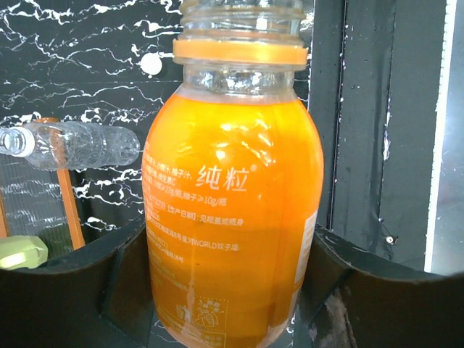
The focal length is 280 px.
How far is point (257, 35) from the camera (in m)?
0.071
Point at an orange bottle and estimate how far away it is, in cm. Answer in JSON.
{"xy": [233, 162], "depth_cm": 7.3}
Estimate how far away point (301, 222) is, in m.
0.086
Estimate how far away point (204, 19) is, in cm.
7.3
